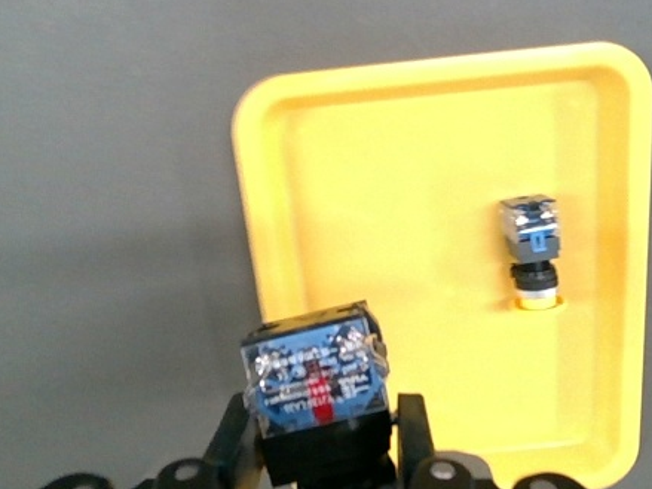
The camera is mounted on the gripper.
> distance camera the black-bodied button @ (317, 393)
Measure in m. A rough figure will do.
0.15 m
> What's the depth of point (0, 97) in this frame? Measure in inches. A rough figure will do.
16 in
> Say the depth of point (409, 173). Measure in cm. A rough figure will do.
40 cm
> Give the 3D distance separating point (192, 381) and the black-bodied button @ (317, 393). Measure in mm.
331 mm
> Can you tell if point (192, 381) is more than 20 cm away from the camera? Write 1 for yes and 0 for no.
1
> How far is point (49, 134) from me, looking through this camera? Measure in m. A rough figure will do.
0.40 m
